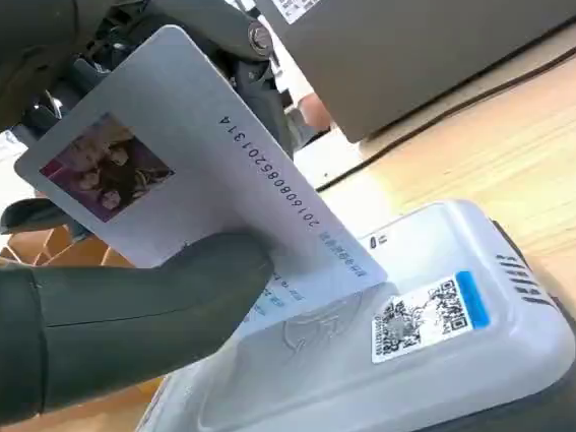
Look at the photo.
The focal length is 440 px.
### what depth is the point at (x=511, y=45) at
approximately 34.9cm

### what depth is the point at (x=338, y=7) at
approximately 34.4cm

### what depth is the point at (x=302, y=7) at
approximately 34.6cm

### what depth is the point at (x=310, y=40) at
approximately 35.7cm

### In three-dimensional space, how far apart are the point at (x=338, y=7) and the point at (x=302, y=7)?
approximately 2.8cm

